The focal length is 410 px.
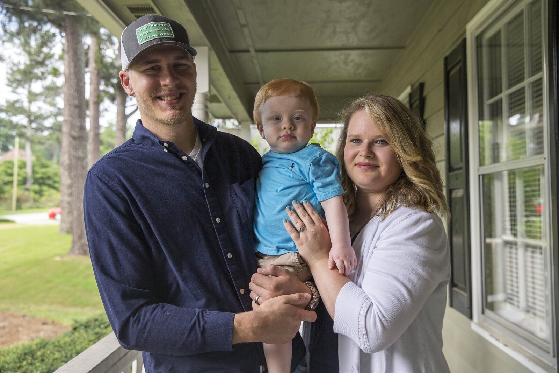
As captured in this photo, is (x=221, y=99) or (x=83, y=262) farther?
(x=83, y=262)

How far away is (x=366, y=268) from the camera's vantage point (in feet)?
4.32

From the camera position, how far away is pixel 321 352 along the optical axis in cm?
154

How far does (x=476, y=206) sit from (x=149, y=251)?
8.31 ft

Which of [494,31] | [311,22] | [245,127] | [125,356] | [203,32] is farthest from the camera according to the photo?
[245,127]

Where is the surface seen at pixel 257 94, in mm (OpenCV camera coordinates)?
(-90, -378, 1675)

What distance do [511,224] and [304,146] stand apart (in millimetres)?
1975

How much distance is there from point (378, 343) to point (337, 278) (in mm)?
230

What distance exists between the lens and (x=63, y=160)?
12172 mm

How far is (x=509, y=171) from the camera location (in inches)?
106

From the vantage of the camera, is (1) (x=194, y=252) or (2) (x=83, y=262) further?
(2) (x=83, y=262)

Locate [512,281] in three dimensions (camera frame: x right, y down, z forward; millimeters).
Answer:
(1610, 656, 2824)

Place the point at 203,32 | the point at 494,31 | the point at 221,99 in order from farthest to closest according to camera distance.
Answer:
1. the point at 221,99
2. the point at 203,32
3. the point at 494,31

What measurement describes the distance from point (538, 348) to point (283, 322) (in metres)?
1.86

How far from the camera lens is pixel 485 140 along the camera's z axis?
296cm

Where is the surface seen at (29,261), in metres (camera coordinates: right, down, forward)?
(-9.52, 2.87, 15.55)

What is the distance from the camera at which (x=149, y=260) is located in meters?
1.28

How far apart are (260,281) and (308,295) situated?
0.16 m

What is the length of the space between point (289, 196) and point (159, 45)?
676 millimetres

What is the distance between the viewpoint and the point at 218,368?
129cm

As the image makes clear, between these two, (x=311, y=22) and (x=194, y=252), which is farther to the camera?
(x=311, y=22)

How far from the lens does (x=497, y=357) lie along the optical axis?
2.65 meters

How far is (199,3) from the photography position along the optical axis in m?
3.47
